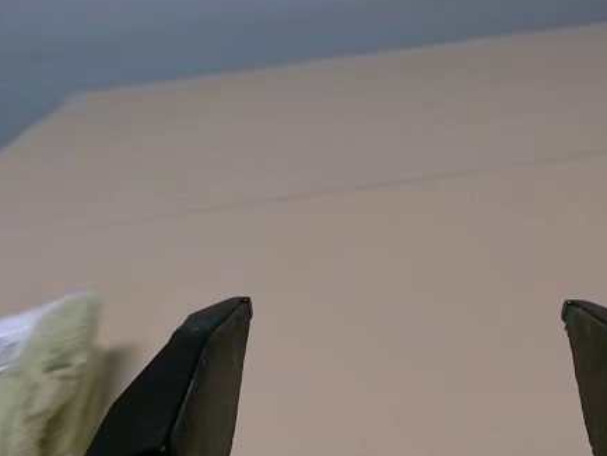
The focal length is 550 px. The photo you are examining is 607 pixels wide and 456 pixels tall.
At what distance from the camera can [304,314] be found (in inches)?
11.94

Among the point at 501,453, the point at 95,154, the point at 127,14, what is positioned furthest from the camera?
the point at 127,14

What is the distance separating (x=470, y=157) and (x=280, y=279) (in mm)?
223

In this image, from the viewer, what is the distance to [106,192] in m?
0.53

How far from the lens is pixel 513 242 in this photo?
33.4 cm

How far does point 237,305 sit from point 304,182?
1.210 ft

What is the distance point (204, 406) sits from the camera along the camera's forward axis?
0.295 feet

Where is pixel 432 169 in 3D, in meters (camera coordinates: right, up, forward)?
(0.107, 0.047, 0.458)

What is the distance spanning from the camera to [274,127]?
641 millimetres

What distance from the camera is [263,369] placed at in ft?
0.87

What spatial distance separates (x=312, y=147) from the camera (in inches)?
21.98

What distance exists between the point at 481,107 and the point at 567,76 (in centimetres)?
14.8

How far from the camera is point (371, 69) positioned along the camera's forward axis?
85.8 cm

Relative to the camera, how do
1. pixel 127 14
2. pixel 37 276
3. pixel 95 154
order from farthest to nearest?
pixel 127 14 > pixel 95 154 > pixel 37 276

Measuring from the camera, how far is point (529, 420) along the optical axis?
8.22 inches

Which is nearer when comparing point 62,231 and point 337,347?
point 337,347

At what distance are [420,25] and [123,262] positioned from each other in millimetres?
861

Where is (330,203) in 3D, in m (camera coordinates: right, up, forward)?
(0.021, 0.018, 0.432)

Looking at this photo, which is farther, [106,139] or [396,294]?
[106,139]

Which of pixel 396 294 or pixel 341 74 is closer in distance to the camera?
pixel 396 294

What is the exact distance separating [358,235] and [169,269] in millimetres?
127

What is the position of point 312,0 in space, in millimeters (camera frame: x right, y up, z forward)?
(19, 425, 1076)

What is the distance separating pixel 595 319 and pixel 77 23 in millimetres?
1246
